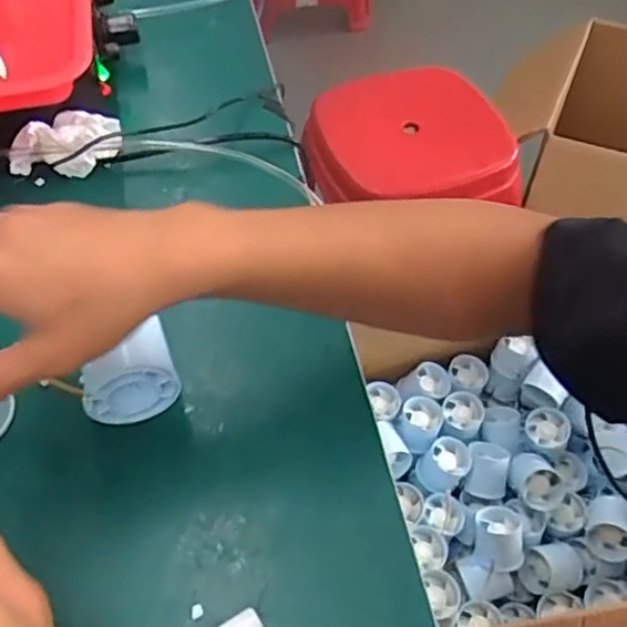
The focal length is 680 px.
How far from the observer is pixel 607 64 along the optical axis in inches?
43.95

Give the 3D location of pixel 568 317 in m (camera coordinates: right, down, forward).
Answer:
(0.119, 0.002, 0.323)

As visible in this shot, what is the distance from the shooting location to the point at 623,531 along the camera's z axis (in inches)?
31.48

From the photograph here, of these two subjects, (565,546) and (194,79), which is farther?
(565,546)

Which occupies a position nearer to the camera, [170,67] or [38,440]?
[38,440]

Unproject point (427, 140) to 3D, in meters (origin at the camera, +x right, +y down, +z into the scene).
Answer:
(0.162, -0.248, 0.973)

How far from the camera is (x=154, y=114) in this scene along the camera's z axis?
65.1 cm

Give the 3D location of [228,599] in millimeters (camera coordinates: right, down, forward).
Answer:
(-44, 148, 358)

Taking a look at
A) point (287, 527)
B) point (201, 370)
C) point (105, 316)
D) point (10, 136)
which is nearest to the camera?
point (105, 316)

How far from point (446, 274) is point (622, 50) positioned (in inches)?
36.98

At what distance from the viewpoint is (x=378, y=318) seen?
374 mm

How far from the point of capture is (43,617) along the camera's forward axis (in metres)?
0.258

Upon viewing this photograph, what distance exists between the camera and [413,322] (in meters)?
0.380

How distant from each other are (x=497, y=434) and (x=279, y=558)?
577 millimetres

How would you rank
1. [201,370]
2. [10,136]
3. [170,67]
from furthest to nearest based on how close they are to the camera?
[170,67] → [10,136] → [201,370]

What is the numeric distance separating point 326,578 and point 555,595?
55.4 cm

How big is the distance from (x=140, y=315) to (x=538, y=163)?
803 millimetres

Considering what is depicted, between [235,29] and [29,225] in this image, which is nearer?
[29,225]

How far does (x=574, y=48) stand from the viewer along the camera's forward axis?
1.152m

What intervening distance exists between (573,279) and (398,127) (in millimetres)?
697

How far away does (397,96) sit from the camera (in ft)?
3.254

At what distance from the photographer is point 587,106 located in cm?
117.5

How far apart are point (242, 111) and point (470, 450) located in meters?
0.513
